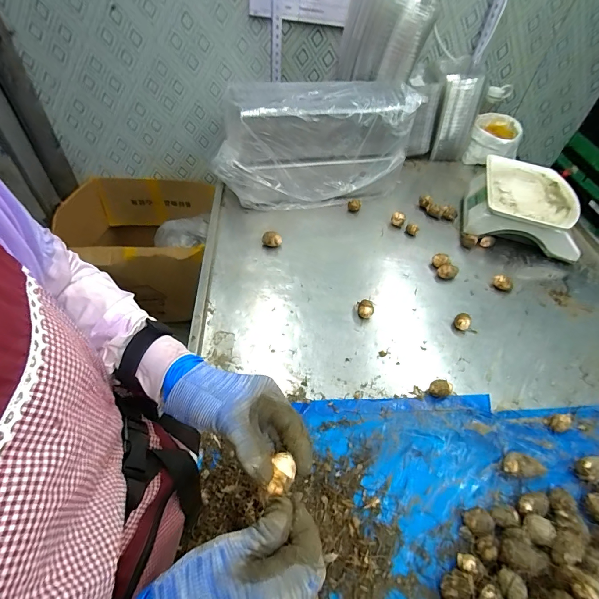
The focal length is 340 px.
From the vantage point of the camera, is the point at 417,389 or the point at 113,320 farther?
the point at 417,389

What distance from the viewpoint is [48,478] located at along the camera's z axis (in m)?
0.20

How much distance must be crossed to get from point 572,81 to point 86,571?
1782 millimetres

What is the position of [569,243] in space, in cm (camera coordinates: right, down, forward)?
(68.1, -14.1, 86.4)

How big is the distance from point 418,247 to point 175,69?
40.95 inches

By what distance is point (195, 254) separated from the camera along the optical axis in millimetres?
1255

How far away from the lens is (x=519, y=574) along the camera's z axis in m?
0.44

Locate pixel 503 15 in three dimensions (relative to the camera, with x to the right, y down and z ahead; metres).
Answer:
(0.626, -0.874, 1.055)

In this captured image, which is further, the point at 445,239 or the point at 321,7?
the point at 321,7

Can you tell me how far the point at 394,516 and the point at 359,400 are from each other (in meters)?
0.19

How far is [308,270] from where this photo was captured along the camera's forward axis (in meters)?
0.84

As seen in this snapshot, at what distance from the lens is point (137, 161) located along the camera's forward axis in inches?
56.54

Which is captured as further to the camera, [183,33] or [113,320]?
[183,33]

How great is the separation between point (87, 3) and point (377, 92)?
95.0 cm

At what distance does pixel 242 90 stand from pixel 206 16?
511mm

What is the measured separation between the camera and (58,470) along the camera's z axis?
0.674ft

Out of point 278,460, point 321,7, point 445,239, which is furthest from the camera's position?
point 321,7

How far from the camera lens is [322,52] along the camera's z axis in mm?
1168

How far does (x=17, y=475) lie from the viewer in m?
0.18

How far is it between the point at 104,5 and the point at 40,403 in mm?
1369

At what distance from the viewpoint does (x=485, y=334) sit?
751mm

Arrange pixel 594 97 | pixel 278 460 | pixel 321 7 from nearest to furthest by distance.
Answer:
pixel 278 460 < pixel 321 7 < pixel 594 97

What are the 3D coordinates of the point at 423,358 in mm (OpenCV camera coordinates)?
(255, 121, 703)
